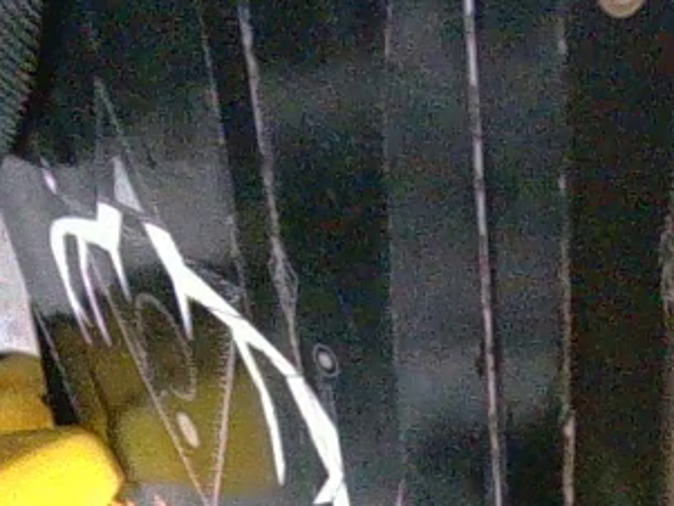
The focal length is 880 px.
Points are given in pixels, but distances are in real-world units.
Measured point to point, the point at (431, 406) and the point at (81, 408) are 5 inches apart.
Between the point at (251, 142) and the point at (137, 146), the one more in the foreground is the point at (251, 142).
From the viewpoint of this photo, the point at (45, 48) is 5 inches away.
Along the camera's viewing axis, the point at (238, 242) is 4 inches out.
